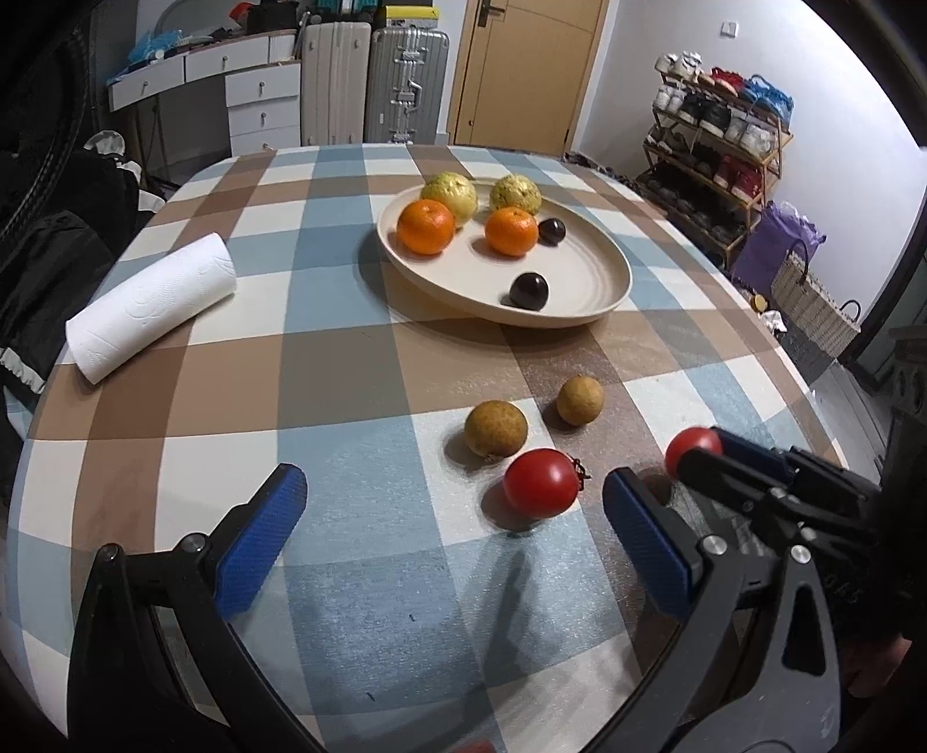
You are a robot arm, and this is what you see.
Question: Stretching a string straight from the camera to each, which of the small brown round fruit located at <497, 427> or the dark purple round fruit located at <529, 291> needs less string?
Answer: the small brown round fruit

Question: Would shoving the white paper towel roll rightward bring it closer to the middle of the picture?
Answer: yes

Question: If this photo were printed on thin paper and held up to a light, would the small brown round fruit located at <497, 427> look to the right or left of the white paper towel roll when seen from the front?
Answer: right

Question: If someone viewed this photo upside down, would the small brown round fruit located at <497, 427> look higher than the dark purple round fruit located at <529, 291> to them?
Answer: yes

